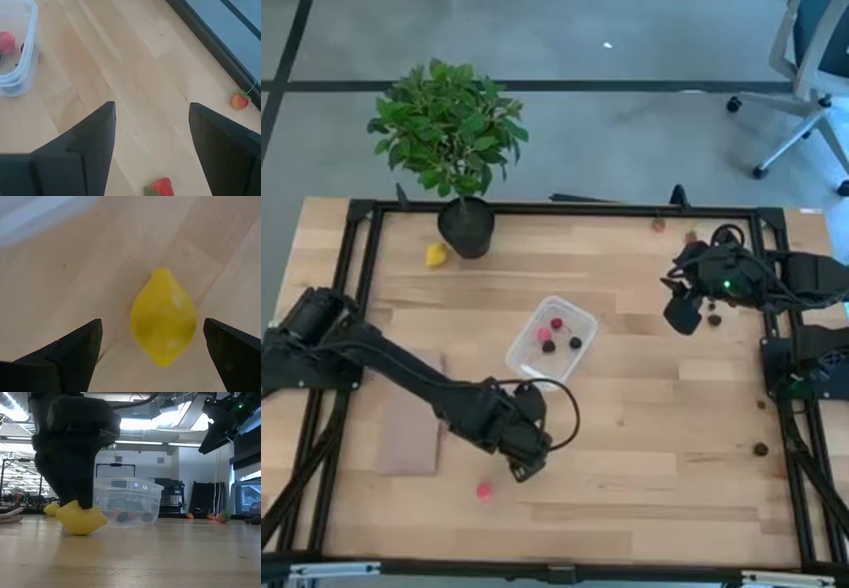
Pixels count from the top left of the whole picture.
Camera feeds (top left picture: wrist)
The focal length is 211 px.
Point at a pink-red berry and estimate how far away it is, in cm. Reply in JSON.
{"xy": [4, 41], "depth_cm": 30.3}
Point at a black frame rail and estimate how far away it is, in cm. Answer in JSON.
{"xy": [230, 57], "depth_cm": 36.0}
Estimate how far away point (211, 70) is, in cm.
36.6
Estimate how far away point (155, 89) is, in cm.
33.2
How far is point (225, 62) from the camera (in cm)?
36.2
